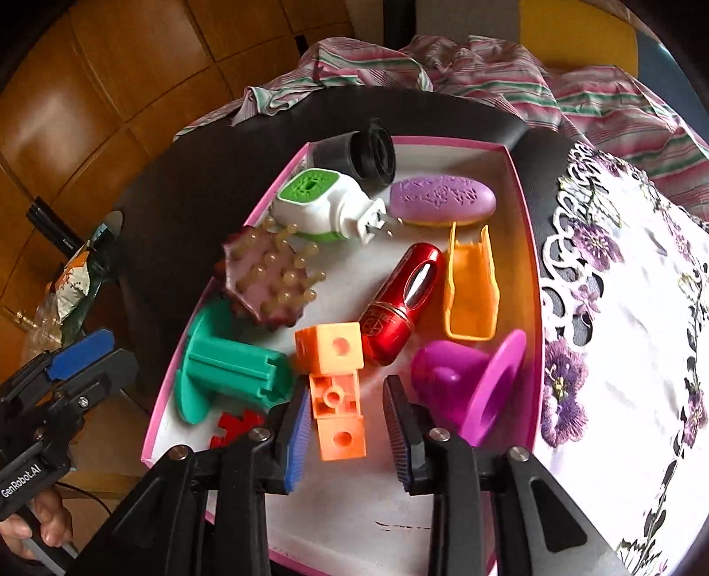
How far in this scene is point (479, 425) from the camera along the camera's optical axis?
0.086 meters

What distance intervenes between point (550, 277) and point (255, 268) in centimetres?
18.1

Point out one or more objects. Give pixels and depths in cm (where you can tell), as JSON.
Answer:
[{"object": "embroidered cloth", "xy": [629, 310]}, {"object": "pink-rimmed tray", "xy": [523, 248], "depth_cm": 13.0}]

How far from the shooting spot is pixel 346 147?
0.184 meters

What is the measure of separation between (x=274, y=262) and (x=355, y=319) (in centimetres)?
5.6

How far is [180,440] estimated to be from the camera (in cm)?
13.6

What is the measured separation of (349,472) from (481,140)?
0.335 metres

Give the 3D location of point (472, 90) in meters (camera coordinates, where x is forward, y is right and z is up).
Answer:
(0.362, 0.243, 0.430)

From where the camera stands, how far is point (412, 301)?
0.135 meters

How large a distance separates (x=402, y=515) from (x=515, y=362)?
3.45 inches

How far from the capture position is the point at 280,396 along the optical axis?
0.123m

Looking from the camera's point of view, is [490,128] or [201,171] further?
[201,171]

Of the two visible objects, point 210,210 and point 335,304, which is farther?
point 210,210

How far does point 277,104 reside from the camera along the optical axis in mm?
407

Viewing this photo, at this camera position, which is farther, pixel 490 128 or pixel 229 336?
pixel 490 128

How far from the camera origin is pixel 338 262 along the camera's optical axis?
18.1 centimetres

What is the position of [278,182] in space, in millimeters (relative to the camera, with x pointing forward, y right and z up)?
(207, -59, 108)

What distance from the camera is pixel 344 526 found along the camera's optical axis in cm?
10.3
